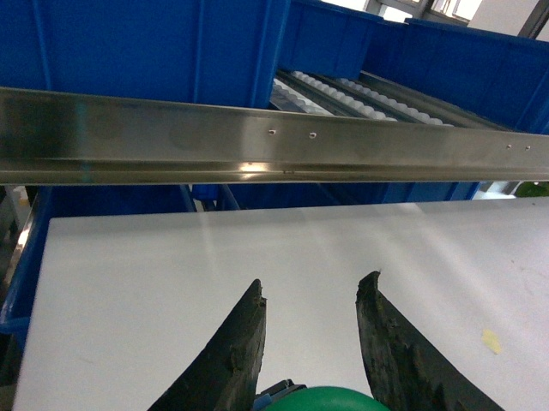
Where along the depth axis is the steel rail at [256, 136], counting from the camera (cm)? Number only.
41.1

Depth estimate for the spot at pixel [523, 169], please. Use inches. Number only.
26.3

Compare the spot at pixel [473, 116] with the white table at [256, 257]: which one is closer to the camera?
white table at [256, 257]

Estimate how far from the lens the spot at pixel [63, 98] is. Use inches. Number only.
12.3

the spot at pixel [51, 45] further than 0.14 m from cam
yes

